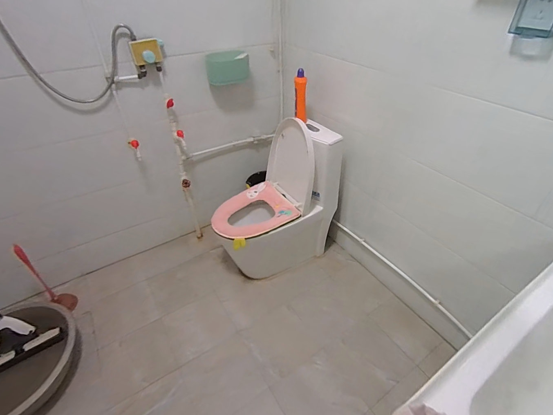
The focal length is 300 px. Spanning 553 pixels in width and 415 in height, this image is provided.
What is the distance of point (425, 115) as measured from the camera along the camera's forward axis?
4.032 feet

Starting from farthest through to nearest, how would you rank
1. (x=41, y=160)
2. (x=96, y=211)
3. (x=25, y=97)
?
(x=96, y=211) > (x=41, y=160) > (x=25, y=97)

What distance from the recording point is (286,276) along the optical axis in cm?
168.8

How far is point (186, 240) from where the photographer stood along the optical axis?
1871 millimetres

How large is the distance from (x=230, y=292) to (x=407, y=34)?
142.8 cm

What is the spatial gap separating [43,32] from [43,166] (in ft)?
1.735

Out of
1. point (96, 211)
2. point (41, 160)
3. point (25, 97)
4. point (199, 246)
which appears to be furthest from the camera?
point (199, 246)

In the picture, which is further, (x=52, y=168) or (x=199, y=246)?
(x=199, y=246)

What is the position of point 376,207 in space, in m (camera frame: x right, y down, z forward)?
(0.524, -0.003, 1.536)

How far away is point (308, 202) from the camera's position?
57.57 inches

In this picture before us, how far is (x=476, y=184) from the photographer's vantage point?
1110mm

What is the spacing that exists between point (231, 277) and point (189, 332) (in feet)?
1.118

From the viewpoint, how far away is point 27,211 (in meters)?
1.336

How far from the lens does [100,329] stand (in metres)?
1.407

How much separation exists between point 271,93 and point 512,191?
4.048 feet

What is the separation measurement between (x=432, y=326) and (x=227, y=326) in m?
0.934

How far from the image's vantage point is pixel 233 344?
1370 millimetres

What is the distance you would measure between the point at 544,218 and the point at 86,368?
70.15 inches

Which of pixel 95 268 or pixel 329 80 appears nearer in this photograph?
pixel 329 80

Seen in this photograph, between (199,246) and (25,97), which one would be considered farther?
(199,246)

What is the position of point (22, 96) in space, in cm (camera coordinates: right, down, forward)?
(-96.2, -42.3, 114.7)

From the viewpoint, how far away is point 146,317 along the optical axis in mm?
1465

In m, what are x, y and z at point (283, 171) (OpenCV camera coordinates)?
(0.043, -0.193, 1.564)
